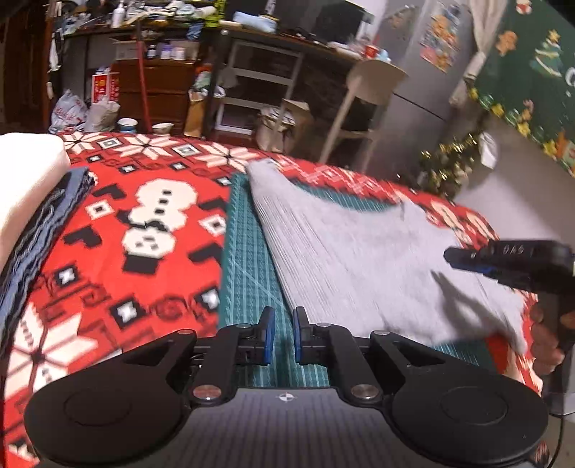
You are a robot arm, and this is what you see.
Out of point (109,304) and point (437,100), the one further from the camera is point (437,100).
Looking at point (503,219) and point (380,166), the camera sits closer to point (503,219).
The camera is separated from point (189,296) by 20 cm.
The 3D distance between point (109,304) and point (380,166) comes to 174 cm.
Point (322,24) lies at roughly 133 cm from the camera.
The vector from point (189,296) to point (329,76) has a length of 177 cm.
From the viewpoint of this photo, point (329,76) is 147 cm away.
